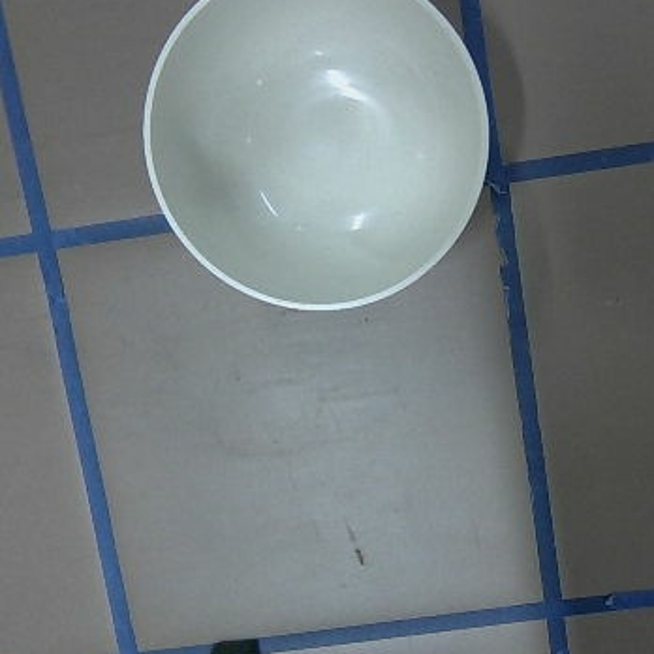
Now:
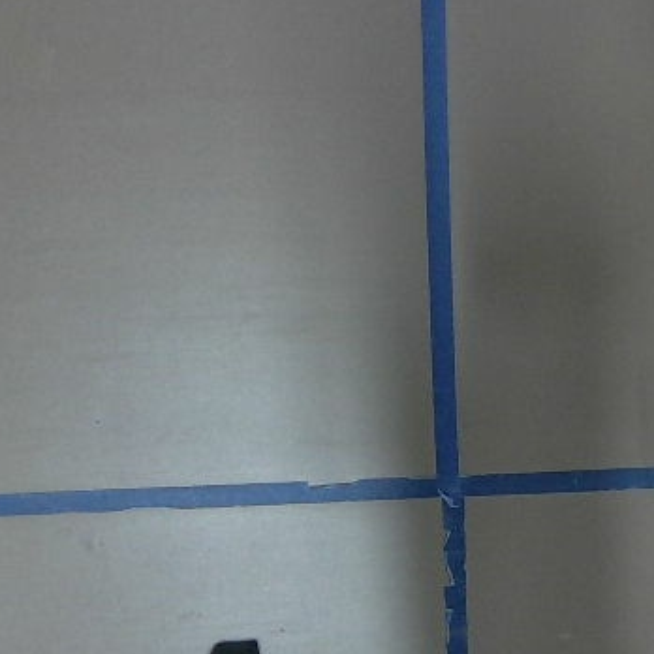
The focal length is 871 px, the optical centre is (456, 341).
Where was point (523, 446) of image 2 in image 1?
[556, 132]
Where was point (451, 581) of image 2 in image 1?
[505, 258]
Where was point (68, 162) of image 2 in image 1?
out of view
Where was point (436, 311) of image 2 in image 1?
[468, 17]
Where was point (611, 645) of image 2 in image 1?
out of view
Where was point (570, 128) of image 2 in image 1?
out of view
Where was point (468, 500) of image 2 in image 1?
[513, 186]
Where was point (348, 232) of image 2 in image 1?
out of view
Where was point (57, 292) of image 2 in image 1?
[152, 38]
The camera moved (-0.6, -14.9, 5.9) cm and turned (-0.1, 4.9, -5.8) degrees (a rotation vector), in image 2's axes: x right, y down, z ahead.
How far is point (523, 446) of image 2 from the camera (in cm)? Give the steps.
Match in image 1: (556, 132)
Lens distortion: small
With the camera's turn undone = (556, 132) rotated by (0.1, -4.9, 5.8) degrees = (502, 139)
Parallax in y = 139 - 446 = -307 px
Pixels from centre = 139 - 341 = -202 px
Depth = (focal length * move down - pixels from centre * move ahead) / parallax = (871 * (-14.9) - (-202) * 5.9) / (-307) = (-12977.9 - (-1191.8)) / (-307) = -11786.1 / (-307) = 38.4 cm
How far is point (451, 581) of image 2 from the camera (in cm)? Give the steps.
Match in image 1: (505, 258)
Lens distortion: small
With the camera's turn undone = (505, 258) rotated by (0.1, -4.9, 5.8) degrees = (439, 258)
Parallax in y = 258 - 581 = -323 px
Pixels from centre = 258 - 341 = -83 px
Depth = (focal length * move down - pixels from centre * move ahead) / parallax = (871 * (-14.9) - (-83) * 5.9) / (-323) = (-12977.9 - (-489.7)) / (-323) = -12488.2 / (-323) = 38.7 cm
